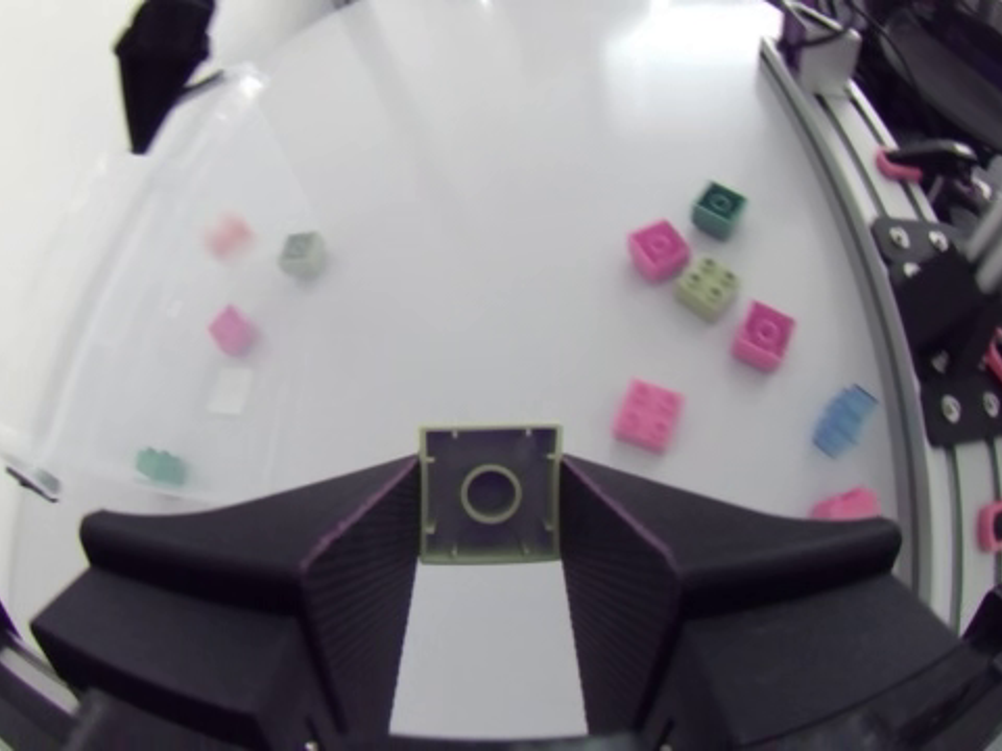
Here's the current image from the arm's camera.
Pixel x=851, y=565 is 21.1 centimeters above the table.
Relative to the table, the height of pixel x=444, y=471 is 16.8 centimeters.
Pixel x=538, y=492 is 16.3 centimeters above the table.
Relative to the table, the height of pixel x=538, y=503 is 16.3 centimeters.
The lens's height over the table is 26.4 centimeters.
